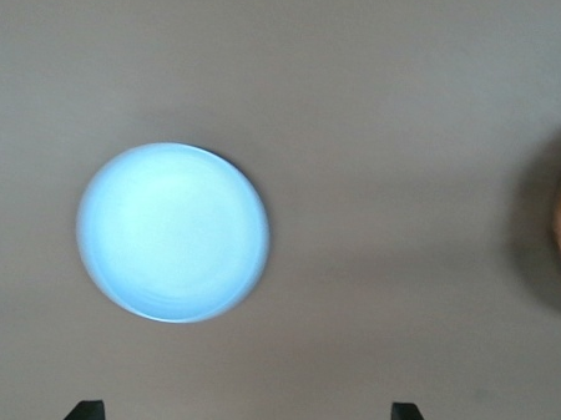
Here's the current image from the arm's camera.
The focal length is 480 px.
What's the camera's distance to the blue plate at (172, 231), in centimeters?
Roughly 54.5 cm from the viewpoint.

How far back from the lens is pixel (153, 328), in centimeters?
Pixel (153, 328) sits about 56.4 cm away.

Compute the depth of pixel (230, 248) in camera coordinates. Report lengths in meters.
It's about 0.549 m away.

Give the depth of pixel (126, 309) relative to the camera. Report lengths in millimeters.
Around 559 mm.

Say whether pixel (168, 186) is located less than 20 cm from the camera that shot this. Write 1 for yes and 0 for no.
0

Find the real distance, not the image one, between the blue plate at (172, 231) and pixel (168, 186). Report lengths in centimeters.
Just about 5.1 cm.

